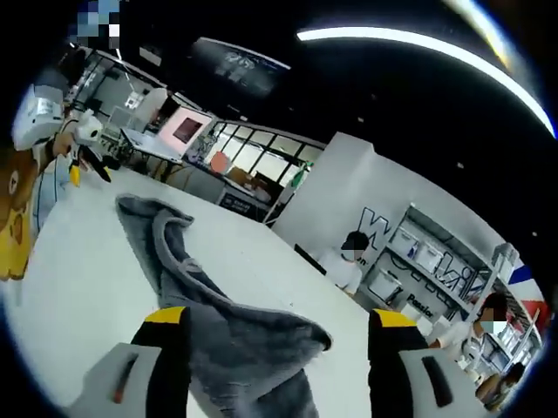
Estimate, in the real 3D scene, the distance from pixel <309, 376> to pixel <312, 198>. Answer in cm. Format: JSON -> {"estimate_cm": 279.7}
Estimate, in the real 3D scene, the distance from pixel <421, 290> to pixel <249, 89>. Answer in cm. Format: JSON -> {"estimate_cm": 272.0}
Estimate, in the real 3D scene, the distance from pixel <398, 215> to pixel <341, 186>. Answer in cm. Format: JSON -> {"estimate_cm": 99.7}
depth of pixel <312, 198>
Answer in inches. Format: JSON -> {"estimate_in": 115.0}
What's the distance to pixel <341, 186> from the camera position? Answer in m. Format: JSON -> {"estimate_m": 2.755}
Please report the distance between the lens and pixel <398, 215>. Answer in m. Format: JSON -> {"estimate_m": 2.231}
